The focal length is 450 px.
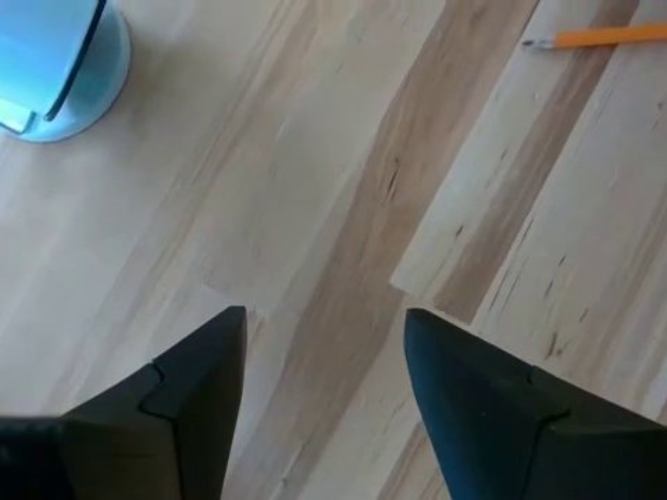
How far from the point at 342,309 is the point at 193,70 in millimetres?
166

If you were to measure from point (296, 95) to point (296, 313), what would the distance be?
0.122 metres

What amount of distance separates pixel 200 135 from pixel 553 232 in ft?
0.638

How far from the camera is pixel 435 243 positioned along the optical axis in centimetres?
23.4

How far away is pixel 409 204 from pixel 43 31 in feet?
0.599

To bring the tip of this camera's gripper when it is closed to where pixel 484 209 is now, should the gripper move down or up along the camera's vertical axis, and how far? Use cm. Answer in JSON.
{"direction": "up", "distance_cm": 4.1}

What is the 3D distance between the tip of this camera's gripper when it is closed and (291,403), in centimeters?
13.1

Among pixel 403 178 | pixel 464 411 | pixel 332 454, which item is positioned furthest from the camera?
pixel 403 178

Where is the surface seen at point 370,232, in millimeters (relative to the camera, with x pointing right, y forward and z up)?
(18, 237, 9)

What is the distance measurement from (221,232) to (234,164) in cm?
3.9

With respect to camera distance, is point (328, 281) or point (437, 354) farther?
point (328, 281)

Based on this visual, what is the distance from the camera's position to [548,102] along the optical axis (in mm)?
242

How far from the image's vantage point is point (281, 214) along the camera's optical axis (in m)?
0.243

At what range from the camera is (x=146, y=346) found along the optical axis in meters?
0.236

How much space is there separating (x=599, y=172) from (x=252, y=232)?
177 millimetres

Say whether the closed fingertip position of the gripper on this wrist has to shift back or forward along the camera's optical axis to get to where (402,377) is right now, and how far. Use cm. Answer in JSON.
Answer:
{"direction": "forward", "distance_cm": 11.4}

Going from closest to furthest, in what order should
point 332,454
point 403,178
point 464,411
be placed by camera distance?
point 464,411 → point 332,454 → point 403,178

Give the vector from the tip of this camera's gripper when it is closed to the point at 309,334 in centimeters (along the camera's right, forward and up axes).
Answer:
(-1.3, 12.1, -2.3)

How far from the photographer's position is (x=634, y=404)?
0.704 feet

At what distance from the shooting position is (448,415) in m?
0.086

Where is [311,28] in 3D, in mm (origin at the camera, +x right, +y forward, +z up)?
(-13, 260, 128)

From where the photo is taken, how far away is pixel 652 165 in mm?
232

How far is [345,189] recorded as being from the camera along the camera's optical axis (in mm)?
242

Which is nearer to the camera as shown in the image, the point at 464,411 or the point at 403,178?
the point at 464,411

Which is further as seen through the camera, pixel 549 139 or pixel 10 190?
pixel 10 190

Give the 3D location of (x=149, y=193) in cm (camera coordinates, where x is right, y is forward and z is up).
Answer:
(-10.6, 25.1, 3.2)

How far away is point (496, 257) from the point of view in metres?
0.230
